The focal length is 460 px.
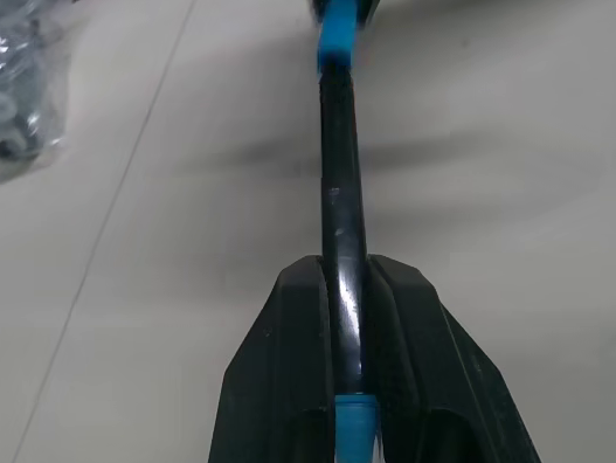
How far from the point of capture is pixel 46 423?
0.207m

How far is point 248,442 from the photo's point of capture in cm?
5.7

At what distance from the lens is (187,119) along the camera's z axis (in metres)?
0.289

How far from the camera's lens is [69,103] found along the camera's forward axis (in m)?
0.369

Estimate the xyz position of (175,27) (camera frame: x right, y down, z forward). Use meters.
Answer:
(-0.105, -0.162, 0.365)

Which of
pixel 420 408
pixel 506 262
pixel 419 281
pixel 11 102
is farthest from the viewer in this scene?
pixel 11 102

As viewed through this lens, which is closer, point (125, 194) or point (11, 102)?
point (125, 194)

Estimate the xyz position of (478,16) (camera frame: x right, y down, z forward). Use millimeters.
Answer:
(83, -105, 225)

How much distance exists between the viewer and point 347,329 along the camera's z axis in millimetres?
85

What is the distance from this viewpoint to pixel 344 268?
0.091 m

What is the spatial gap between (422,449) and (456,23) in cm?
22.2

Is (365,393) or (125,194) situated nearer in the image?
(365,393)

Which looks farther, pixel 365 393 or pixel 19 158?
pixel 19 158

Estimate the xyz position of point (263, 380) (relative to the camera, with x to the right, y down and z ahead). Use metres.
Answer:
(-0.006, 0.021, 0.064)

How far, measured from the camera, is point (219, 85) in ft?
0.964

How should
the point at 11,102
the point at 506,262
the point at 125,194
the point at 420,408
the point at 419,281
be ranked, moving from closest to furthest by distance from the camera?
the point at 420,408 → the point at 419,281 → the point at 506,262 → the point at 125,194 → the point at 11,102

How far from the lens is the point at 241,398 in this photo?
2.47 inches

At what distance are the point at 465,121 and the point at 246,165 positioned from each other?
109 mm

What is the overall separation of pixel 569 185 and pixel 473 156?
0.121 ft

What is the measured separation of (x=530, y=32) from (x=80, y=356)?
0.850ft

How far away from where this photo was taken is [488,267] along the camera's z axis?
15.9 cm

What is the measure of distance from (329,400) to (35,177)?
34.3 cm
